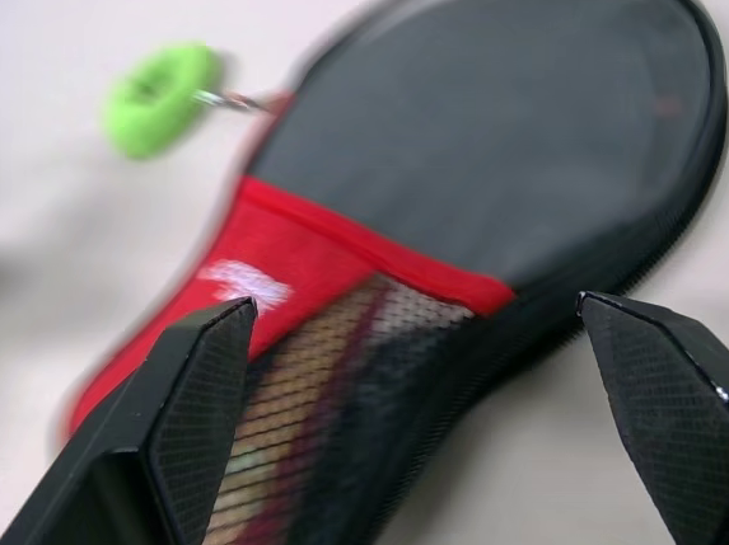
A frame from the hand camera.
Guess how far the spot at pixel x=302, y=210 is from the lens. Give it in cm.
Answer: 19.6 centimetres
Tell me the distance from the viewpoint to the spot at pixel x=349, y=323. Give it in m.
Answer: 0.160 metres
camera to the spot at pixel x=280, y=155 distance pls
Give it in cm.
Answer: 23.9 centimetres
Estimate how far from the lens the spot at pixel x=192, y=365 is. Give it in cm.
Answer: 7.1 centimetres
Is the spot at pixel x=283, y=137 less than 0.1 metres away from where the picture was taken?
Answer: no
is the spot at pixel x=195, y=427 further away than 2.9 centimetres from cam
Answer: yes
